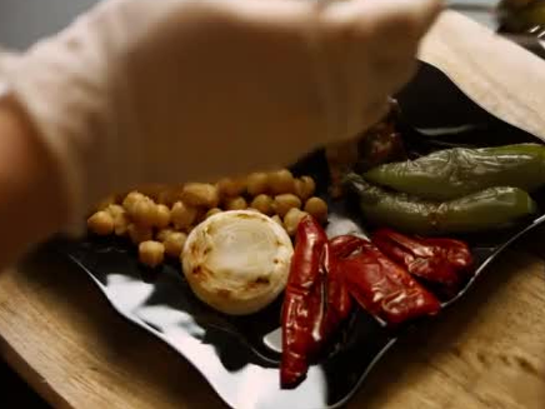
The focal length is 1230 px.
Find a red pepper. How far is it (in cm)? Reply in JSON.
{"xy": [310, 300], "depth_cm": 71.7}
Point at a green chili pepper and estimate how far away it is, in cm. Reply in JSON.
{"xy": [445, 212], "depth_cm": 75.8}
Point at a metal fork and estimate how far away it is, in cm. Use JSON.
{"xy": [521, 31], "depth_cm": 86.7}
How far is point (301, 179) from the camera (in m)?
0.792
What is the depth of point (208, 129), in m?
0.581
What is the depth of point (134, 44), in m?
0.561
